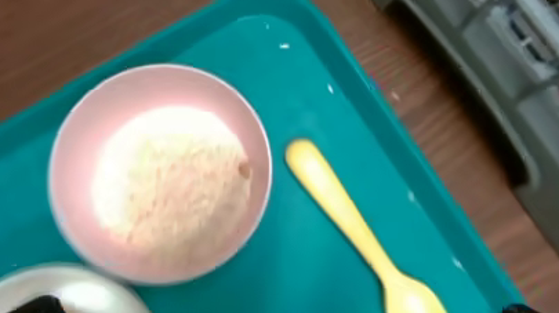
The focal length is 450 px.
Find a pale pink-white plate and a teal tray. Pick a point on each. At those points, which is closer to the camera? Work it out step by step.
Pale pink-white plate: at (153, 86), depth ≈ 25.1 cm
Teal tray: at (286, 306), depth ≈ 27.9 cm
Comparison: 25.1 < 27.9
Closer: pale pink-white plate
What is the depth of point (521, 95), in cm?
25.1
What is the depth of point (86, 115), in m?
0.243
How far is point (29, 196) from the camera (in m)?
0.283
